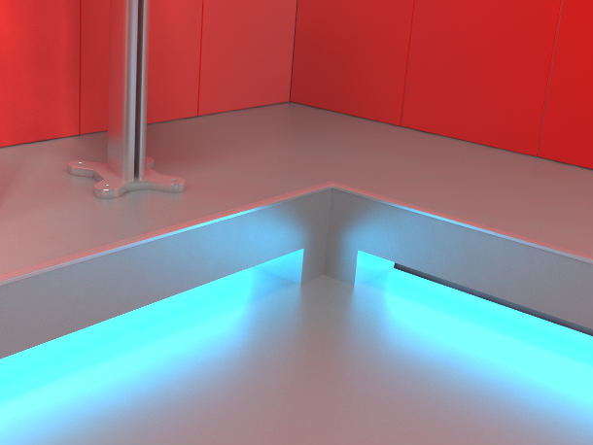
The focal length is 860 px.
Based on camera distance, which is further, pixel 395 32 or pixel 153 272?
pixel 395 32

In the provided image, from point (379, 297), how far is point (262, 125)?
2.93ft

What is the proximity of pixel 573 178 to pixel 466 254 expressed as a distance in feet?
2.14

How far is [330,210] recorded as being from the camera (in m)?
2.27

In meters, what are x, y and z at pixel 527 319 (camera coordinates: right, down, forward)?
(0.57, 0.24, 2.16)

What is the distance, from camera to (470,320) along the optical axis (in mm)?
2126

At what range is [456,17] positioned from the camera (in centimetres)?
280

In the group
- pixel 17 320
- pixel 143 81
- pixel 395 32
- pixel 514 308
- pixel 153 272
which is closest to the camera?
pixel 17 320

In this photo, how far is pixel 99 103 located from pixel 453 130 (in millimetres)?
1163

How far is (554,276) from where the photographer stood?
1.92m

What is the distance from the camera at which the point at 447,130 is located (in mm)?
2905

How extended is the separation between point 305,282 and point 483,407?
67 cm

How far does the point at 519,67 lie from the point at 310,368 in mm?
1358

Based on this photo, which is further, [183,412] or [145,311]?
[145,311]

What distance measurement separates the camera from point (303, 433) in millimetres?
1586

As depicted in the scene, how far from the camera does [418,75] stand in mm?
2929

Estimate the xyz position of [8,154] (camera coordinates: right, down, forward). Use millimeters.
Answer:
(-777, -184, 2291)

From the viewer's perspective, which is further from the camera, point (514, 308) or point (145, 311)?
point (514, 308)

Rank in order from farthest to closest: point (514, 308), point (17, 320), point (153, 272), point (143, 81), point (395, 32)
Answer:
point (395, 32) > point (514, 308) > point (143, 81) > point (153, 272) > point (17, 320)

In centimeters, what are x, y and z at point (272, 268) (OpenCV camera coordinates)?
(-6, 12, 230)

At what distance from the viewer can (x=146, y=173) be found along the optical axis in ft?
7.01

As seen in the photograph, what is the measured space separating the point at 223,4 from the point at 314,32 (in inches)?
16.7

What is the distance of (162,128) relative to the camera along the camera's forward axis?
271 cm
